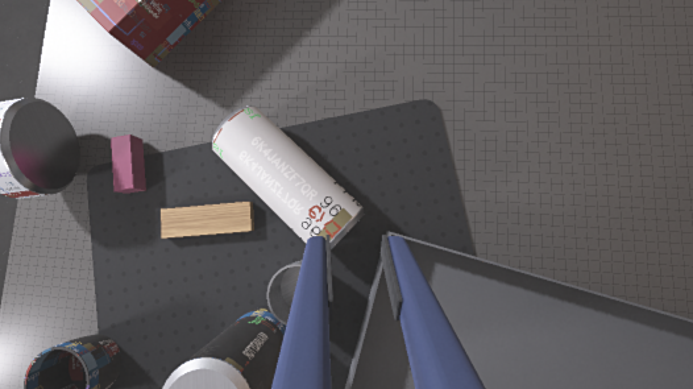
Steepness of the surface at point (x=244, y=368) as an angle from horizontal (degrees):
89
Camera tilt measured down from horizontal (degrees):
85
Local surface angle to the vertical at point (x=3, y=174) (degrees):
48
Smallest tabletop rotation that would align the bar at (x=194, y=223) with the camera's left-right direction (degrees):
5
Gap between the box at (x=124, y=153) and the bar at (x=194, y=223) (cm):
3
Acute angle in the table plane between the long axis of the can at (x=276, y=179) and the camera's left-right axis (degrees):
43
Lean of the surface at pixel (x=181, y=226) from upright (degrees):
90
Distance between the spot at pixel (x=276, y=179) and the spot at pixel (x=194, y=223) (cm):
10
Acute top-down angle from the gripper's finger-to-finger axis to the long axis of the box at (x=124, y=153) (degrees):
82
